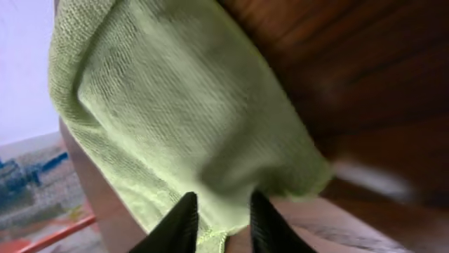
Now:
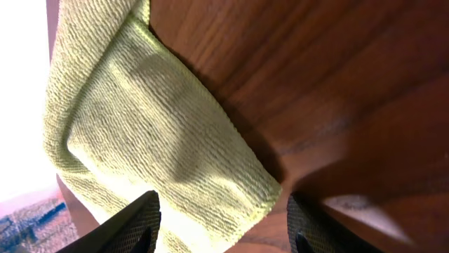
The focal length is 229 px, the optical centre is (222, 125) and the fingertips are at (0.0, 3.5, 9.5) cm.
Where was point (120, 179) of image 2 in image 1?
[135, 139]
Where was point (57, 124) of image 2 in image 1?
[68, 69]
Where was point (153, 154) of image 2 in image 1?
[181, 116]
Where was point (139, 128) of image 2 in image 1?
[162, 83]
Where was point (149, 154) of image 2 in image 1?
[175, 116]
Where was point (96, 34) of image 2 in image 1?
out of view
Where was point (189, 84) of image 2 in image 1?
[228, 33]
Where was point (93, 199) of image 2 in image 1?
[103, 156]
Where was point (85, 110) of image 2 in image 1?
[99, 56]
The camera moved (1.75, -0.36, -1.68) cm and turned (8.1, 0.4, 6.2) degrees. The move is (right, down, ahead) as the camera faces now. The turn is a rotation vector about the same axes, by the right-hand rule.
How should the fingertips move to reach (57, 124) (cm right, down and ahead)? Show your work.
Same point in image 1: (68, 69)
Lens distortion: small
With the camera's turn undone = (68, 69) rotated by (-8.1, -0.4, -6.2) degrees = (65, 119)
Shift in x = 65 − 57 = 8 px, too small to triangulate
Estimated depth ≈ 14.1 cm
Right of the camera = (x − centre x) × depth ÷ focal length = (57 − 222) × 14.1 ÷ 229 = -10.2 cm
Down from the camera = (y − centre y) × depth ÷ focal length = (124 − 125) × 14.1 ÷ 229 = -0.1 cm
Offset = (right, down, depth) − fingertips = (-10.2, -0.1, 14.1) − (0.0, 3.5, 9.5) = (-10.2, -3.6, 4.6) cm
Between the fingers? no
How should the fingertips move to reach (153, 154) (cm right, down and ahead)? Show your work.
Same point in image 1: (181, 116)
Lens distortion: small
With the camera's turn undone = (181, 116) rotated by (-8.1, -0.4, -6.2) degrees = (180, 153)
Shift in x = 180 − 153 = 27 px
Pixels from centre = 180 − 222 = -42 px
Depth = (focal length × move right − pixels from centre × move ahead) ÷ shift = (229 × 1.75 − (-42) × (-1.68)) ÷ 27 = (400.75 − 70.56) ÷ 27 = 330.19 ÷ 27 = 12.2 cm
Right of the camera = (x − centre x) × depth ÷ focal length = (153 − 222) × 12.2 ÷ 229 = -3.7 cm
Down from the camera = (y − centre y) × depth ÷ focal length = (154 − 125) × 12.2 ÷ 229 = 1.5 cm
Offset = (right, down, depth) − fingertips = (-3.7, 1.5, 12.2) − (0.0, 3.5, 9.5) = (-3.7, -2.0, 2.7) cm
Between the fingers? no
